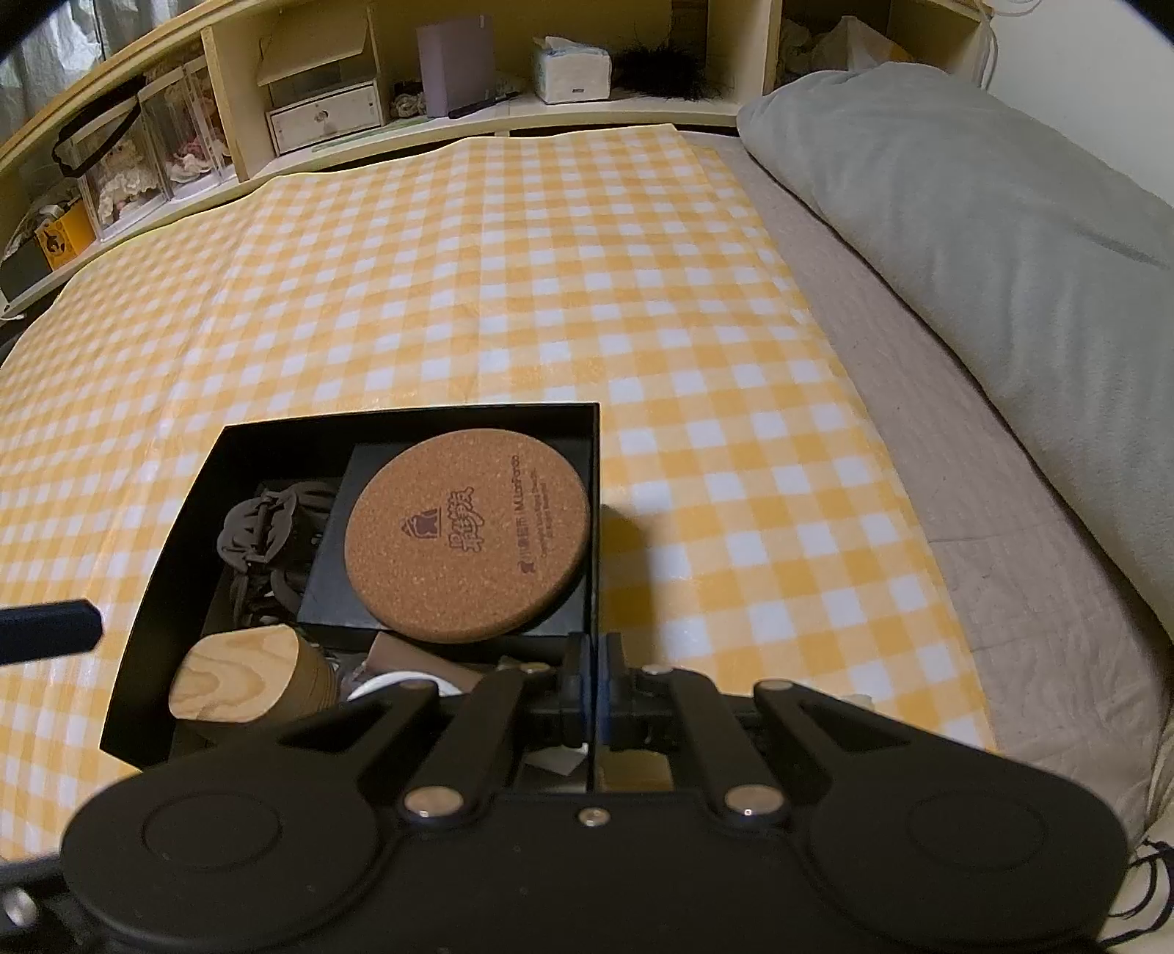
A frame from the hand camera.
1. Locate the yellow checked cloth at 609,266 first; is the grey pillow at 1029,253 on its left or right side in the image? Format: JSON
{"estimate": "right"}
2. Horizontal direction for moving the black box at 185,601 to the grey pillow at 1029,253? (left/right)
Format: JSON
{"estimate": "right"}
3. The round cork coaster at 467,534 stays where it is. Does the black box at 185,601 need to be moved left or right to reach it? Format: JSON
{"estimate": "right"}
